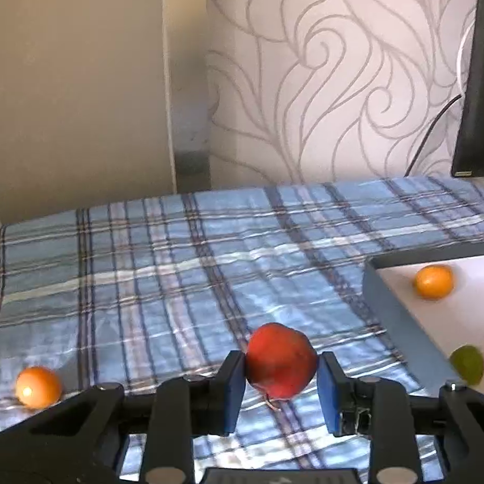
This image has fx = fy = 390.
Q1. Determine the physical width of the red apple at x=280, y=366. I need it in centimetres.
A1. The estimated width of the red apple at x=280, y=366 is 3 cm.

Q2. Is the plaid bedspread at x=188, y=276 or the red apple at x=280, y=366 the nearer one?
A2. Of the red apple at x=280, y=366 and the plaid bedspread at x=188, y=276, the one nearer the lens is the red apple.

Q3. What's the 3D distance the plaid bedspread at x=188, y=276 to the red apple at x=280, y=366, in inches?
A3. The real-world distance between the plaid bedspread at x=188, y=276 and the red apple at x=280, y=366 is approximately 10 in.

